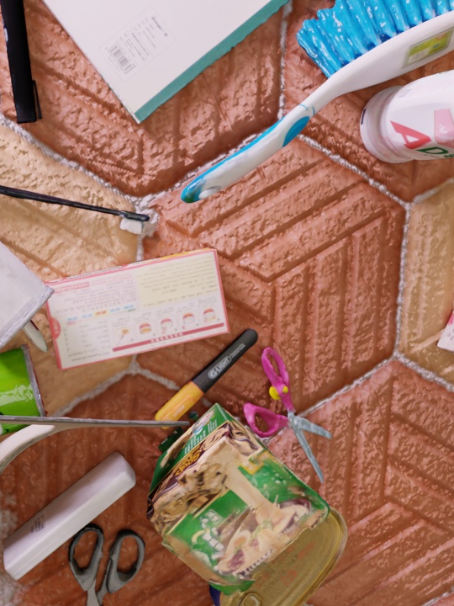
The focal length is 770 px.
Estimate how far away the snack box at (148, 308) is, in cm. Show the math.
Opposite edges: (49, 326), (222, 289)
Actual size across the view ≈ 15.5 cm
Size in the image = √((222 − 49)² + (326 − 289)²) = 177 px
Distance = focal length × actual size / size in the image = 770 × 15.5 / 177 = 67.4 cm
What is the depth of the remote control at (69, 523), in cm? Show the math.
Opposite edges: (4, 567), (130, 465)
Actual size across the view ≈ 14.2 cm
Size in the image = √((130 − 4)² + (567 − 465)²) = 162 px
Distance = focal length × actual size / size in the image = 770 × 14.2 / 162 = 67.5 cm
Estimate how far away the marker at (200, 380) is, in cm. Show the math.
Opposite edges: (163, 420), (255, 331)
Actual size across the view ≈ 11.7 cm
Size in the image = √((255 − 163)² + (420 − 331)²) = 128 px
Distance = focal length × actual size / size in the image = 770 × 11.7 / 128 = 70.4 cm
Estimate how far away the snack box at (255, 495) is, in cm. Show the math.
Opposite edges: (163, 444), (315, 588)
Actual size across the view ≈ 18.2 cm
Size in the image = √((315 − 163)² + (588 − 444)²) = 209 px
Distance = focal length × actual size / size in the image = 770 × 18.2 / 209 = 67.1 cm
